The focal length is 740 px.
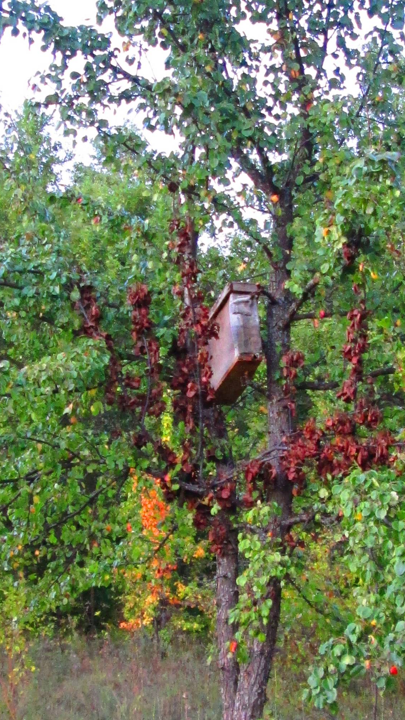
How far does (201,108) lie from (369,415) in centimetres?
179

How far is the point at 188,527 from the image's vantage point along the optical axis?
4.95m

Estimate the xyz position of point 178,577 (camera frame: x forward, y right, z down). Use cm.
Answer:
(1008, -32, 297)

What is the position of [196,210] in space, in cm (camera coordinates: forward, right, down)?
(400, -3, -81)

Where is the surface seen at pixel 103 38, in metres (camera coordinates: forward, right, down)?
(4.09, -0.55, -1.78)

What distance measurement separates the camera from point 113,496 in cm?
458

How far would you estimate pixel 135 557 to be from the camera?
180 inches

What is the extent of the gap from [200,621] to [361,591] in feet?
30.2

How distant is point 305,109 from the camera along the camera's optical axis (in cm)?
425

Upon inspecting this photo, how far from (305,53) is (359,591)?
3.29 meters

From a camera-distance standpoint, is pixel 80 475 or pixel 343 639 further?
pixel 80 475

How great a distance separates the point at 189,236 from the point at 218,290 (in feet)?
2.99

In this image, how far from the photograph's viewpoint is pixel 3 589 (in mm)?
6758

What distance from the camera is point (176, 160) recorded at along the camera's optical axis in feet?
13.7

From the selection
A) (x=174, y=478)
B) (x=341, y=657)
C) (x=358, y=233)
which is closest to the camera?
(x=341, y=657)

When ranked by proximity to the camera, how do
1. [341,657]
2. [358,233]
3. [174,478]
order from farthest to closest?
[174,478], [358,233], [341,657]

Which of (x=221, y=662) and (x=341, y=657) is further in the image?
(x=221, y=662)

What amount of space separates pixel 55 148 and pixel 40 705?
529 cm

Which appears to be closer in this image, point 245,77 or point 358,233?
point 358,233

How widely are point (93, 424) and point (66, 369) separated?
9.90ft

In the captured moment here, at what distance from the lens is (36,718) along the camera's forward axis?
640 cm

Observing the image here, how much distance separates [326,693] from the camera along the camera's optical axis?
8.76 ft

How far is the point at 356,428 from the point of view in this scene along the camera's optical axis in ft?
12.0
